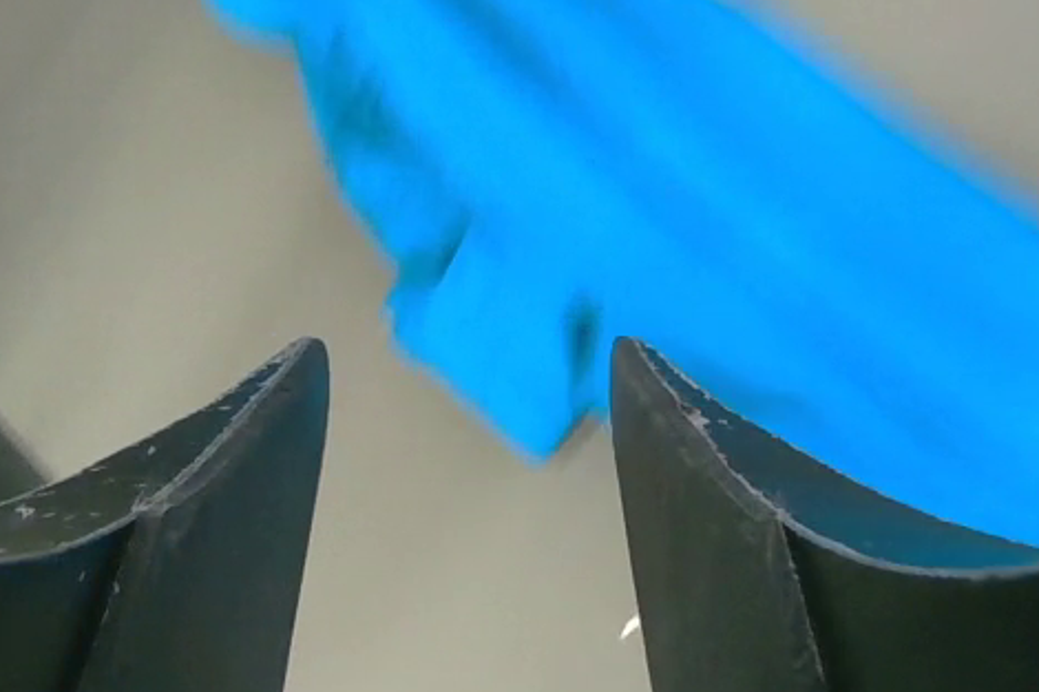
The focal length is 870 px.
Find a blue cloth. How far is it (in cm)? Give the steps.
Position in the image: (666, 208)
Edges: (556, 450), (775, 28)
Span in pixels = sqrt((775 - 556)^2 + (450 - 28)^2) = 475 px
Physical span ≈ 17.0 cm
Distance = focal length * physical span / span in pixels = 870 * 17.0 / 475 = 31.1 cm
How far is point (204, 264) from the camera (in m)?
0.353
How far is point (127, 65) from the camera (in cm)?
37.5
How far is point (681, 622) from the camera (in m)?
0.099
